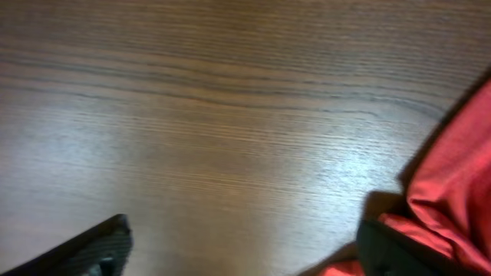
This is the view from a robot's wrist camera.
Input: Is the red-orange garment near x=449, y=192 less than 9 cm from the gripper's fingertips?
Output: No
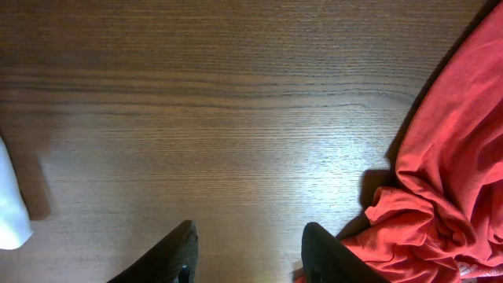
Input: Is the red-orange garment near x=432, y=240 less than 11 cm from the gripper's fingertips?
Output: No
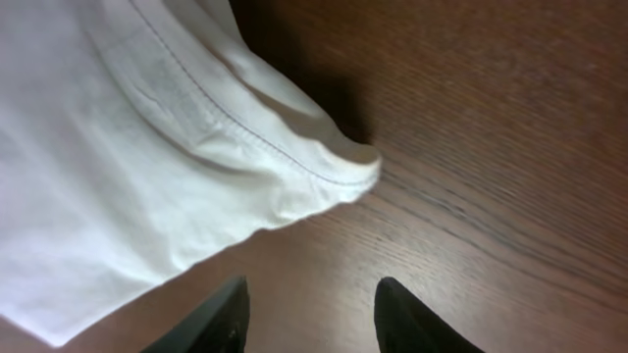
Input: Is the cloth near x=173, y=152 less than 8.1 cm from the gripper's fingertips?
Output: No
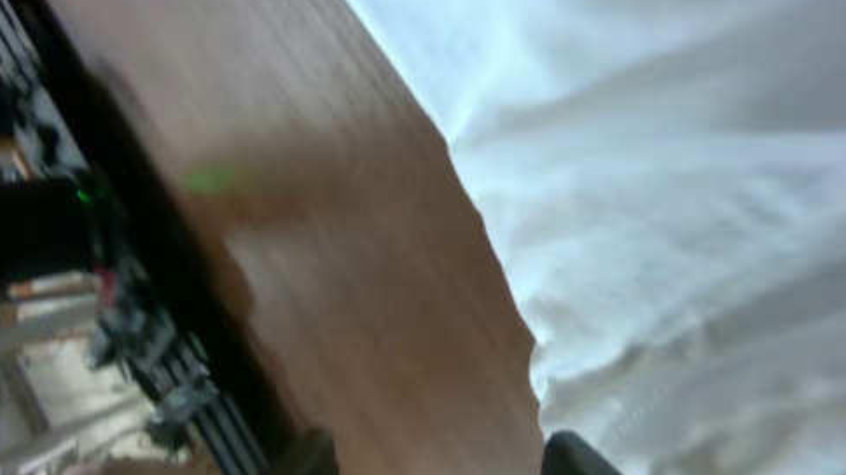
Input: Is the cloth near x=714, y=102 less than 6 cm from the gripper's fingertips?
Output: No
